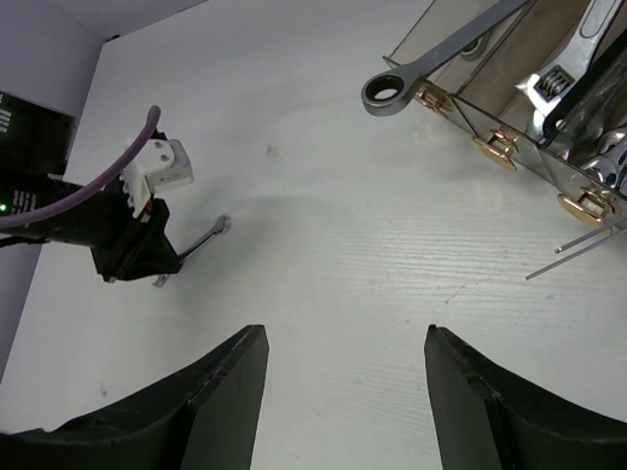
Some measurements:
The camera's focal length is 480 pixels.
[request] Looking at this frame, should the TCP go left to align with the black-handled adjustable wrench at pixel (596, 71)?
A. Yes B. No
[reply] B
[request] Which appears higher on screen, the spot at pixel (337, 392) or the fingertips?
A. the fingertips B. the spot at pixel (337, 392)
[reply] A
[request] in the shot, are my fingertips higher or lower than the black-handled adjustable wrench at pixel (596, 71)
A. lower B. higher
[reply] A
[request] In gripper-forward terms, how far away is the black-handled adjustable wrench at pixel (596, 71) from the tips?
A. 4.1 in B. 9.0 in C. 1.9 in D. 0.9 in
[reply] B
